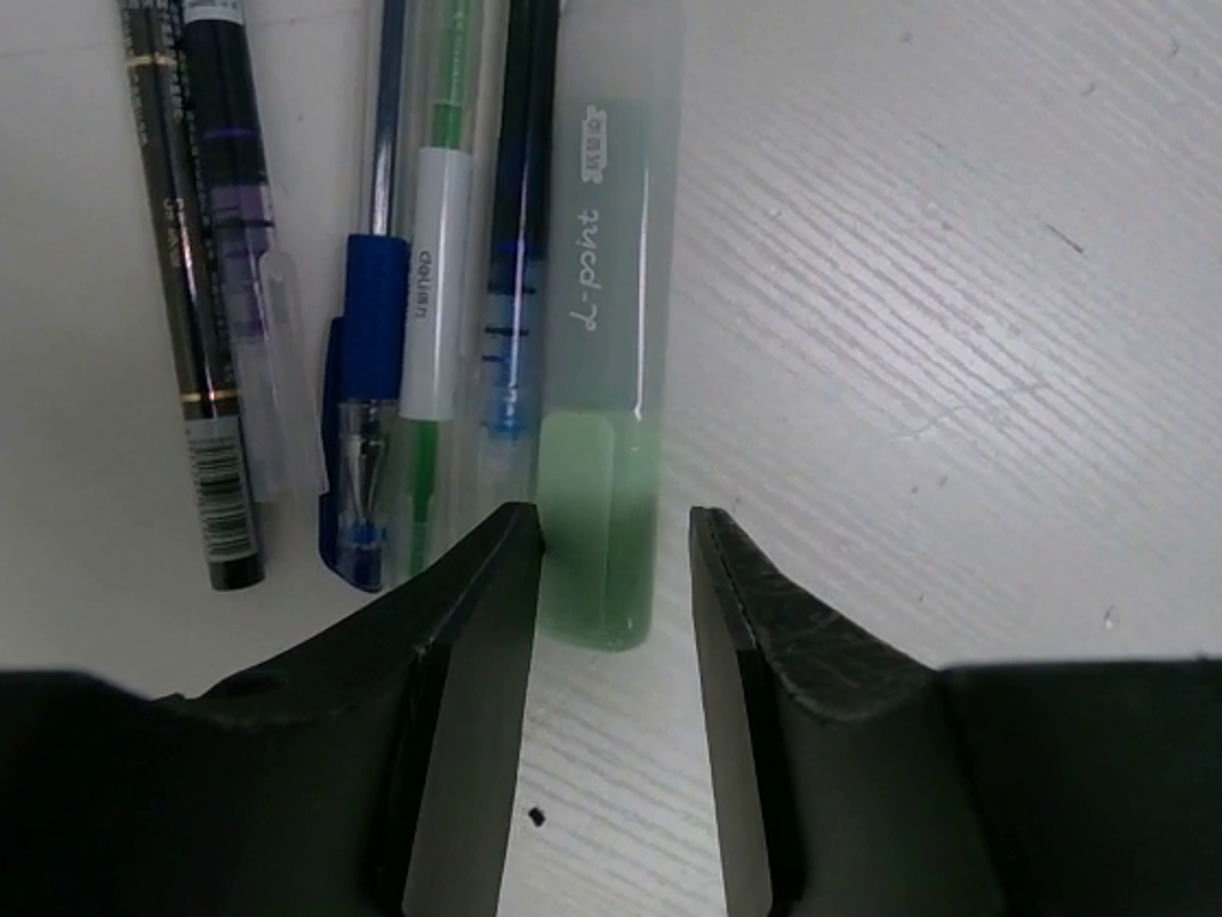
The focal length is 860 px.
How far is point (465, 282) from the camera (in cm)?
16.3
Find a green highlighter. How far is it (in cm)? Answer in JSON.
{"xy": [607, 311], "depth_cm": 15.3}
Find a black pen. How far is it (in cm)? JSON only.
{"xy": [184, 221], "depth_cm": 14.9}
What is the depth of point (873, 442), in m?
0.176
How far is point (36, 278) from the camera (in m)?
0.154
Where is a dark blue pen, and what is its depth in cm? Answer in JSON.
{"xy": [520, 199], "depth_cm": 15.7}
